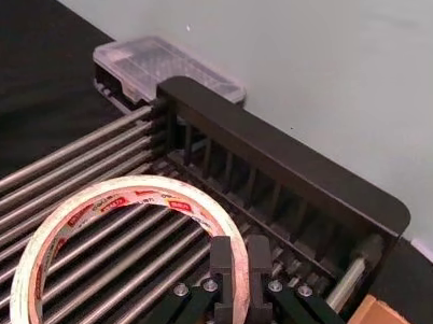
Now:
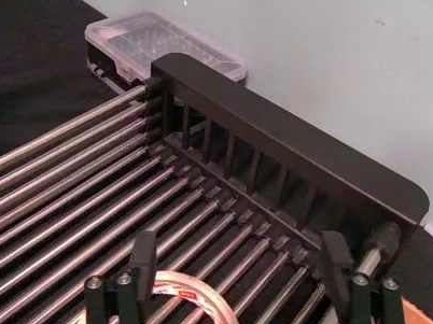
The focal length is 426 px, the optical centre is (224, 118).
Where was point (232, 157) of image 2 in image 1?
[230, 174]
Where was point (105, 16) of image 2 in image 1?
[112, 39]
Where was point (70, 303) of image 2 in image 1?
[79, 307]
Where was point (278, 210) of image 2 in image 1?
[273, 223]
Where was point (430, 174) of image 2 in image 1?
[415, 192]
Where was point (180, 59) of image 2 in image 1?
[185, 83]
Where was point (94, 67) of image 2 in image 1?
[101, 87]
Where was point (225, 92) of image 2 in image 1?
[226, 113]
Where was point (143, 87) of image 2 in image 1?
[149, 108]
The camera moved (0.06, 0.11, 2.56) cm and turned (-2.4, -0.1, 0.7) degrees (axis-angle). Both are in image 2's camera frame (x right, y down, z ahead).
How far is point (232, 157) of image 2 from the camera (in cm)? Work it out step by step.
Same point in image 1: (230, 174)
Lens distortion: small
With the camera's turn undone = (230, 174) rotated by (2.4, 0.1, -0.7) degrees = (231, 156)
Disparity in x = 231 - 232 = -1 px, too small to triangulate
Depth ≈ 31.8 cm
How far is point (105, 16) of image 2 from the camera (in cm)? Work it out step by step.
Same point in image 1: (112, 39)
Lens distortion: small
With the camera's turn undone = (112, 39) rotated by (2.4, 0.1, -0.7) degrees = (111, 22)
Disparity in x = 111 - 105 = 6 px, too small to triangulate
Depth ≈ 57.9 cm
